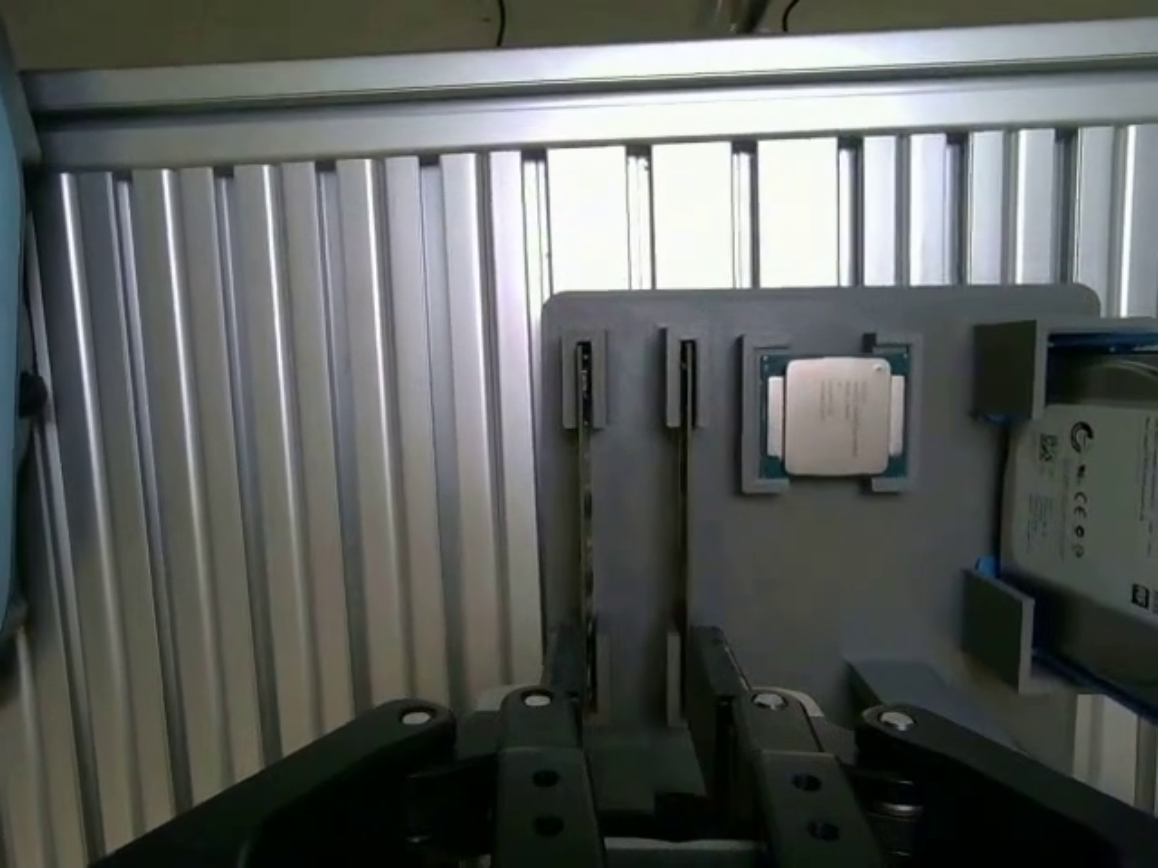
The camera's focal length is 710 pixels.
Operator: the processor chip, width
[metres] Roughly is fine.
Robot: roughly 0.04 meters
